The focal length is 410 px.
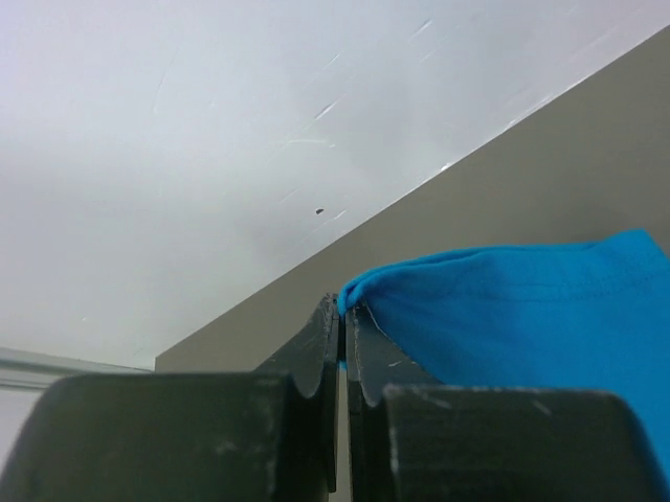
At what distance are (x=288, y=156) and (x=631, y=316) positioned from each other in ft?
0.678

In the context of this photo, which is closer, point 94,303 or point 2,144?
point 2,144

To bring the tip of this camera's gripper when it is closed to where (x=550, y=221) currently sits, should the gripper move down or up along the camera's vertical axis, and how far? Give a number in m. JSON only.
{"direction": "up", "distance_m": 0.036}

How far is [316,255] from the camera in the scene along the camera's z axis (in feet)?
1.136

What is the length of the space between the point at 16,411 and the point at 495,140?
1.637 feet

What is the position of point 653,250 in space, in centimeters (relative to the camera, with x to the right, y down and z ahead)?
(14.7, -0.1, 19.0)

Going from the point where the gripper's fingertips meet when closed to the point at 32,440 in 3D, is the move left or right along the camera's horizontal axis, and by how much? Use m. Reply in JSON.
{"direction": "left", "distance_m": 0.025}

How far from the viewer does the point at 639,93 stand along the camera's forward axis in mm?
220

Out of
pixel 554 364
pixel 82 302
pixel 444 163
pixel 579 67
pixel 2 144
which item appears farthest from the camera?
pixel 82 302

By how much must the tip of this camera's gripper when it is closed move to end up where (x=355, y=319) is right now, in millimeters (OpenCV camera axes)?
(3, 0, -34)

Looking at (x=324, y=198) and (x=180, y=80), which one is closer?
(x=180, y=80)

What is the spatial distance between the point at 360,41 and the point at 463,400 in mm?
214

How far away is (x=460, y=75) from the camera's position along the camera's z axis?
23.7 centimetres

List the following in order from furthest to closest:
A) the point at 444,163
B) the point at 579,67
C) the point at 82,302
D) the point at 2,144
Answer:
the point at 82,302 → the point at 444,163 → the point at 579,67 → the point at 2,144

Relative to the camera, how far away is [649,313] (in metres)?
0.185

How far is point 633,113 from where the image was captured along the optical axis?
0.219 m

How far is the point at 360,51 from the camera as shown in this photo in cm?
21.5

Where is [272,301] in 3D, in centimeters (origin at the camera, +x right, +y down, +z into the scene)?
(-6.0, 4.4, 36.4)

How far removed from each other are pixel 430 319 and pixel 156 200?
0.660 feet

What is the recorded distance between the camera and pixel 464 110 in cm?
25.8

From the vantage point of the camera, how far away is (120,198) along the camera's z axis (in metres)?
0.266

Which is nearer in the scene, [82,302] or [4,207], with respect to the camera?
[4,207]

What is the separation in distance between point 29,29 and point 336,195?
19.0 centimetres

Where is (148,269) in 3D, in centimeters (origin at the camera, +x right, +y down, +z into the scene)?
(-15.8, 1.4, 33.4)

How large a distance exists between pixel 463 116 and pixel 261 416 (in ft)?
0.867

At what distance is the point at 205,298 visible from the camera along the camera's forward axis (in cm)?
38.6

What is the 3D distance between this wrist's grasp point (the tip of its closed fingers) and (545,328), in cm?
10.8
